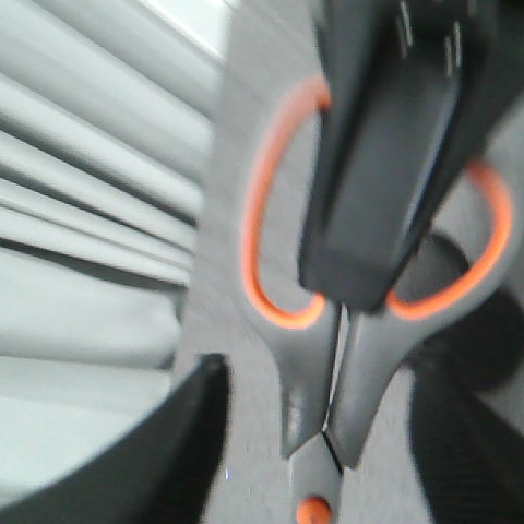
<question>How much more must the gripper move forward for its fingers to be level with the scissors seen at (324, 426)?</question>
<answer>Around 32 millimetres.</answer>
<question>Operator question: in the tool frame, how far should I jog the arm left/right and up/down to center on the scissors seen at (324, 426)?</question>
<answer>2 millimetres right, 35 millimetres down.</answer>
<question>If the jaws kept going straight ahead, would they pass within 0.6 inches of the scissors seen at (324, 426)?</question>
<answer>No.</answer>
